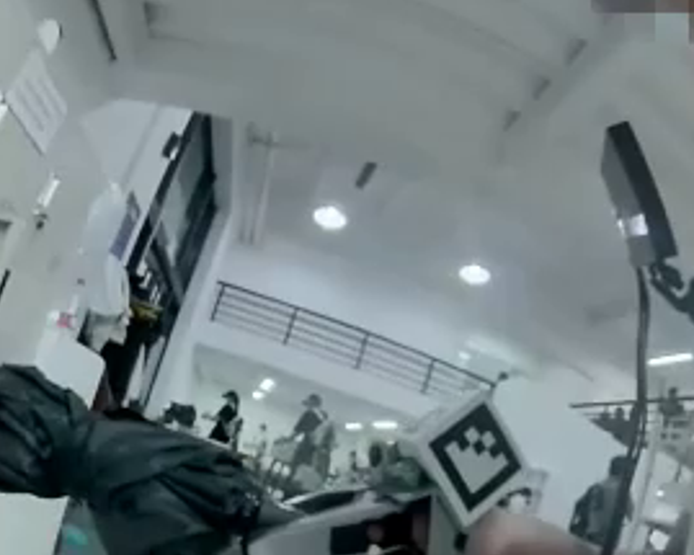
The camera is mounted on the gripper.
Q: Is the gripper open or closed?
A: I can't tell, because the gripper's jaws aren't clearly visible in this photo.
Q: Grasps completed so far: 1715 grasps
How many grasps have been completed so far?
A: 1715 grasps.
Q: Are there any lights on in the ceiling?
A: Yes, round lights are glowing in the ceiling.
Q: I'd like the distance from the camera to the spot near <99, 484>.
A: About 17.8 cm from the camera.
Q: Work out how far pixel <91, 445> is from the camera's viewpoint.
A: That's 19.0 cm.
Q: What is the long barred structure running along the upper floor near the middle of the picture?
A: A metal railing.
